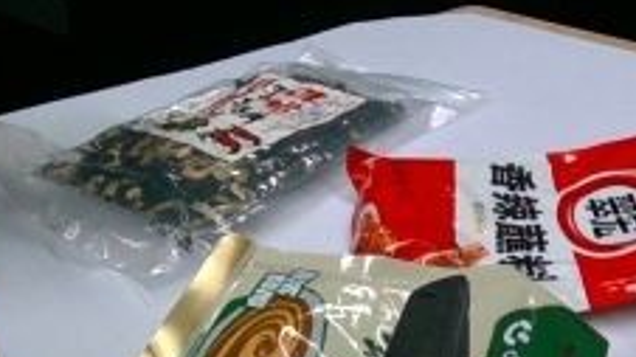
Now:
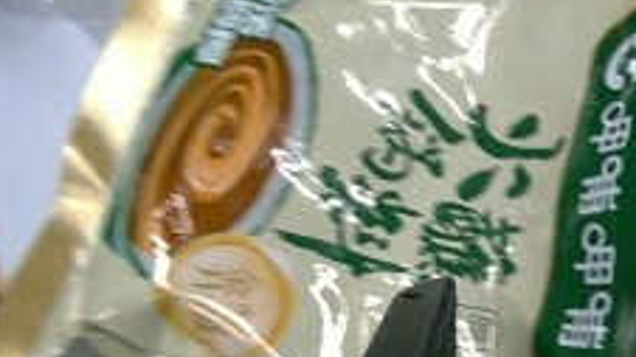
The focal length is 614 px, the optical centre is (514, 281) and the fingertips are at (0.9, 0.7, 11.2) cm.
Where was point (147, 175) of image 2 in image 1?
out of view
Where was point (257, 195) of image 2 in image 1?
out of view
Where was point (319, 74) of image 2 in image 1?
[328, 319]
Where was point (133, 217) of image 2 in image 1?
out of view
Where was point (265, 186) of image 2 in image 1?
out of view
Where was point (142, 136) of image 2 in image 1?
[204, 343]
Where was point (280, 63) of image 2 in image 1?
[305, 311]
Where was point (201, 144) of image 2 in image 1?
[250, 350]
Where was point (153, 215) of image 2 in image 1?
out of view
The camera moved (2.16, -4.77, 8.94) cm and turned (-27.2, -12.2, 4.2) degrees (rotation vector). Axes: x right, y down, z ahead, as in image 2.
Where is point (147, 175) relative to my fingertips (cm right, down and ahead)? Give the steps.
Same point in image 1: out of view, so can't triangulate
Depth by eye ≈ 14.1 cm
Right of the camera = (x - centre x) · depth / focal length = (147 - 514) · 14.1 / 614 = -8.4 cm
Down from the camera = (y - centre y) · depth / focal length = (175 - 281) · 14.1 / 614 = -2.4 cm
Offset = (right, down, depth) - fingertips = (-8.4, -2.4, 14.1) - (0.9, 0.7, 11.2) = (-9.3, -3.1, 2.9) cm
Between the fingers? no
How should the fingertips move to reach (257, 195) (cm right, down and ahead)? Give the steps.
Same point in image 1: out of view, so can't triangulate
Depth by eye ≈ 13.5 cm
Right of the camera = (x - centre x) · depth / focal length = (257 - 514) · 13.5 / 614 = -5.7 cm
Down from the camera = (y - centre y) · depth / focal length = (195 - 281) · 13.5 / 614 = -1.9 cm
Offset = (right, down, depth) - fingertips = (-5.7, -1.9, 13.5) - (0.9, 0.7, 11.2) = (-6.6, -2.6, 2.3) cm
Between the fingers? no
